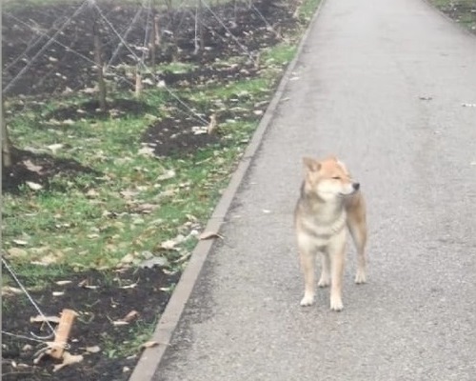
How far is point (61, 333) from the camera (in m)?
4.836
